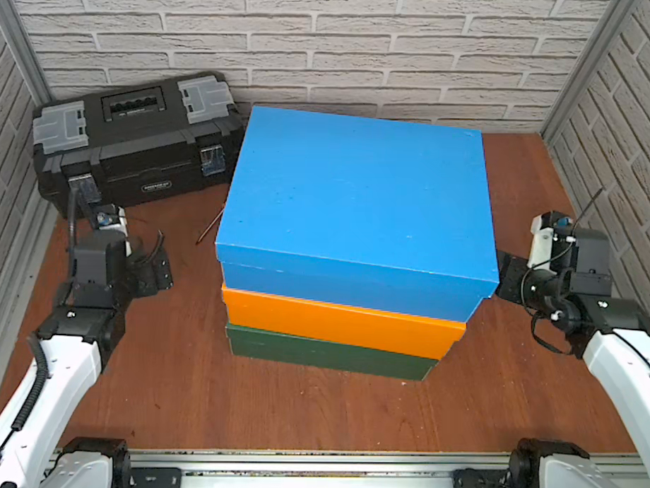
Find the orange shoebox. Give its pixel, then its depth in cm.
(360, 327), 68.2 cm
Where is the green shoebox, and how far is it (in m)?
(248, 343), 0.813 m
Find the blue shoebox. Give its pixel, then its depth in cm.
(295, 230), 63.3 cm
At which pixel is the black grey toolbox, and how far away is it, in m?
(194, 124), 1.002 m
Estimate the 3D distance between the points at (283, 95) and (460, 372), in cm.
68.5
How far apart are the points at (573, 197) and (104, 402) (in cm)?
107.0
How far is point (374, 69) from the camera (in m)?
1.141
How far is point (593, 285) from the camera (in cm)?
62.7
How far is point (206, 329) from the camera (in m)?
0.923
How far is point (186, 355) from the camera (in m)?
0.893
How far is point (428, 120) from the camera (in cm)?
124.5
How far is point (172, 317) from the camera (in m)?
0.937
